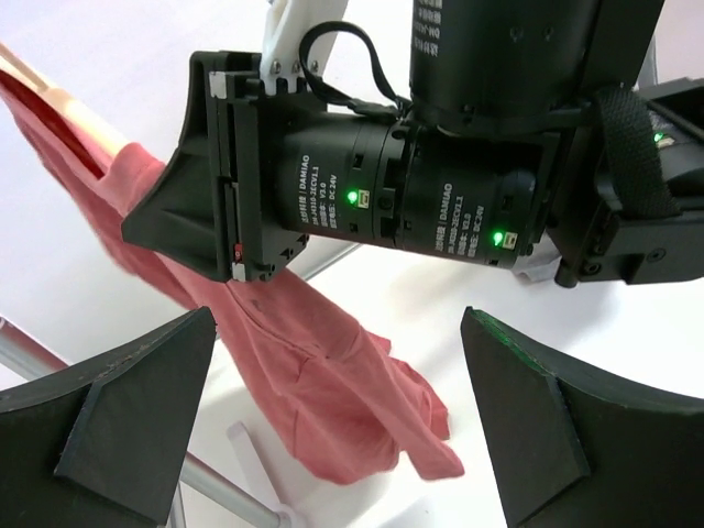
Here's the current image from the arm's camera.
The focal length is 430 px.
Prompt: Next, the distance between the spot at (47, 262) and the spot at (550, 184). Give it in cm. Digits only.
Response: 80.8

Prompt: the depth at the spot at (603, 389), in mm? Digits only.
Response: 75

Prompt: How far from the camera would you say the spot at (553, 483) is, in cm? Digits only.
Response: 8.2

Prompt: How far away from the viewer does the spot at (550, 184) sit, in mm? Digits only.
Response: 151

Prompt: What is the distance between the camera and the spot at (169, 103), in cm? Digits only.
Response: 65.9

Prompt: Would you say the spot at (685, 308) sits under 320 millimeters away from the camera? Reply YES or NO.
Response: NO.

